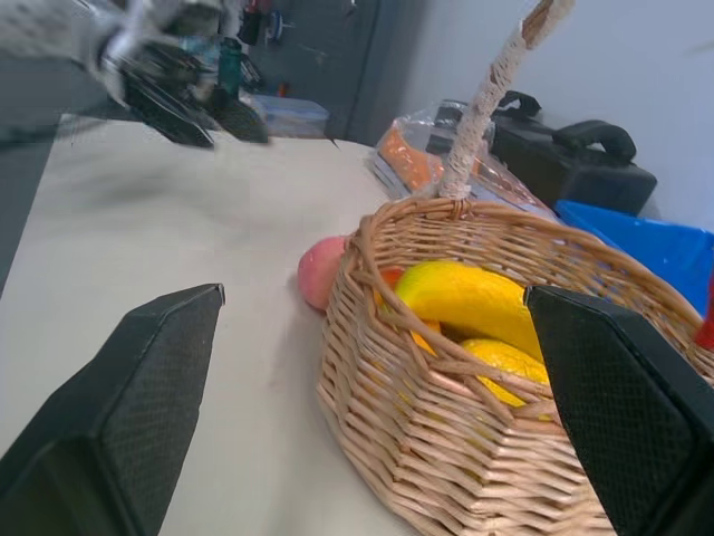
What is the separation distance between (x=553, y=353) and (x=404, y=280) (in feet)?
0.560

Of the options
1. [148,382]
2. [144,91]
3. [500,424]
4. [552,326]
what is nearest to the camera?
[148,382]

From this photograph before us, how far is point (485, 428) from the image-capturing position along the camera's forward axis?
17.1 cm

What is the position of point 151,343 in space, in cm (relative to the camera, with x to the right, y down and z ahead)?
(-3.0, 1.2, 6.6)

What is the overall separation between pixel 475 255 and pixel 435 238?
38 mm

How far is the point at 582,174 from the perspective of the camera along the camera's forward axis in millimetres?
591

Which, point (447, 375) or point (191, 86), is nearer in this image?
point (447, 375)

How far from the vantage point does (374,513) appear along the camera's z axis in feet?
0.706

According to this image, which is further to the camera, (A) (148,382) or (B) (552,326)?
(B) (552,326)

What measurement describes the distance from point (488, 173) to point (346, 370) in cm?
43.6

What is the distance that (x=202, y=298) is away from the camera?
0.290ft

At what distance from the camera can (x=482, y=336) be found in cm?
27.5

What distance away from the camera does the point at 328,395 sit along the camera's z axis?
0.825ft

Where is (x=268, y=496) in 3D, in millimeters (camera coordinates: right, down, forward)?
(-40, 112, 212)

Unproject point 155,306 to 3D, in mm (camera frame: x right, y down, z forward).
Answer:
(-34, 7, 77)

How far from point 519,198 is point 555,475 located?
0.426 m

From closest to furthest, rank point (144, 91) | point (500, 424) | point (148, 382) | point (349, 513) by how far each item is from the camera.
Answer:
1. point (148, 382)
2. point (500, 424)
3. point (349, 513)
4. point (144, 91)

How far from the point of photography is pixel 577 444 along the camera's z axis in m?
0.079

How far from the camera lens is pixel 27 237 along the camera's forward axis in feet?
1.124

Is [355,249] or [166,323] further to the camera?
[355,249]

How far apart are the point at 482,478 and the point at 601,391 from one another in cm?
12.9

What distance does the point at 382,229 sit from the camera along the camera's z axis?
0.904ft

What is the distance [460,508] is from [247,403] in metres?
0.130
